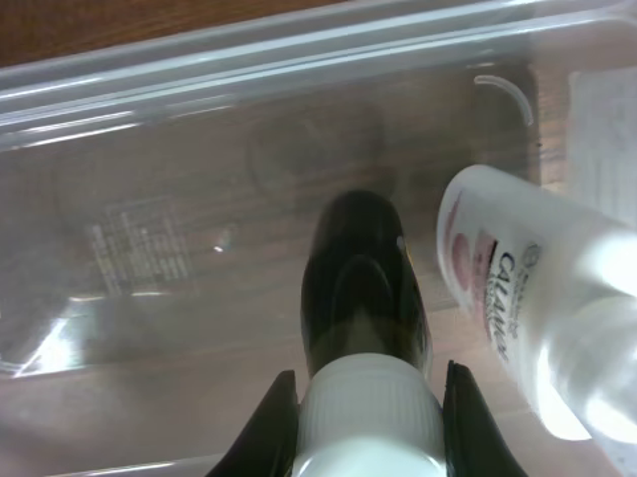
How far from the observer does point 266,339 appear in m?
0.219

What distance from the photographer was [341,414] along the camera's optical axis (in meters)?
0.073

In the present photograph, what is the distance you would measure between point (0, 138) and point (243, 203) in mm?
108

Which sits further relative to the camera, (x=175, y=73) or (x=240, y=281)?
(x=240, y=281)

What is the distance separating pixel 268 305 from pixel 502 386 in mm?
130

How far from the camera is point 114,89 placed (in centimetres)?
18.6

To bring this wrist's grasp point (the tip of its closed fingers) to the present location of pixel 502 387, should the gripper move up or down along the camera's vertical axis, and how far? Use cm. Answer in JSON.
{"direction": "down", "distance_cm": 4.5}

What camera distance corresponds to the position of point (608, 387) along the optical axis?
0.273ft

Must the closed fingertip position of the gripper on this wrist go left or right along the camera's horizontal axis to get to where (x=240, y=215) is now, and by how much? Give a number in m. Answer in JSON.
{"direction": "left", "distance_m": 0.041}

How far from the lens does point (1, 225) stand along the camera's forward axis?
0.207 metres

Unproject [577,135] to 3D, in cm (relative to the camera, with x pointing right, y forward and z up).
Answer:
(11.3, 18.0, 4.5)

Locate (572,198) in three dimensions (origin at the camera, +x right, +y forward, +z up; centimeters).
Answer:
(11.6, 18.9, 1.9)

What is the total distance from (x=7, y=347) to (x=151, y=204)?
11.3cm

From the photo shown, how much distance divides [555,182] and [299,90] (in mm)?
121

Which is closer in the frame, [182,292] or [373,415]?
[373,415]

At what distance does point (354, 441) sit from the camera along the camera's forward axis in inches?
2.67

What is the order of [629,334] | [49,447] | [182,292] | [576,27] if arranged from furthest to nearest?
[49,447] > [182,292] > [576,27] > [629,334]

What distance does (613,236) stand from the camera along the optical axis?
9.8cm

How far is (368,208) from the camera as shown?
18.7 centimetres

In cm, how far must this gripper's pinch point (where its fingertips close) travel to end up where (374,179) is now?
11.5

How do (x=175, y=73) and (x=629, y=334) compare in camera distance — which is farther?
(x=175, y=73)

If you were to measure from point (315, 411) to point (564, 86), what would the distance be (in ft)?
0.567

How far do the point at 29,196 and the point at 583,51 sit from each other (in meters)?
0.250

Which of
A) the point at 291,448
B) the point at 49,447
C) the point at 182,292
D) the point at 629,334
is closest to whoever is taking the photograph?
the point at 291,448

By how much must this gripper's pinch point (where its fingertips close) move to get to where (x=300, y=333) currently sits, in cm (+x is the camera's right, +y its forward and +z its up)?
(-1.4, 12.3, -1.3)

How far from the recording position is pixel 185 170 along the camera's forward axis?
195 millimetres

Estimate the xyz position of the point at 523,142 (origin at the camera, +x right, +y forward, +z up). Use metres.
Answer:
(0.090, 0.183, 0.042)
